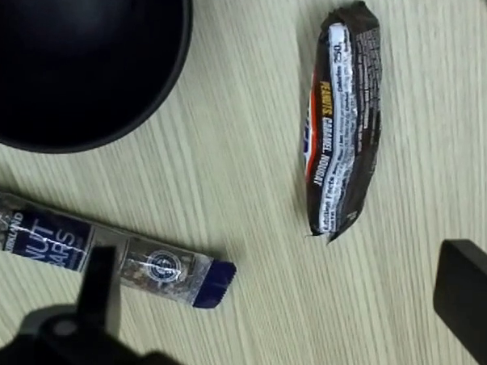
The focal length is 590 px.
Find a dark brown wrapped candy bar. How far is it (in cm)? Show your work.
Pixel: (347, 126)
Endpoints: (332, 241), (352, 3)
Size in the image = sqrt((352 - 332)^2 + (241 - 3)^2) = 239 px
Physical size ≈ 12.7 cm
Distance from the camera = focal length * physical size / size in the image = 590 * 12.7 / 239 = 31.4 cm
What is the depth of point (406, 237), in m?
0.36
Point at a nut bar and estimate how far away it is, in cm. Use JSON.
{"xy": [166, 270], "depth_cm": 34.4}
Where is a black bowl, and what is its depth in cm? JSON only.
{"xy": [42, 29], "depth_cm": 28.5}
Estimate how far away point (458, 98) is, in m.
0.31
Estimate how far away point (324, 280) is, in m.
0.37
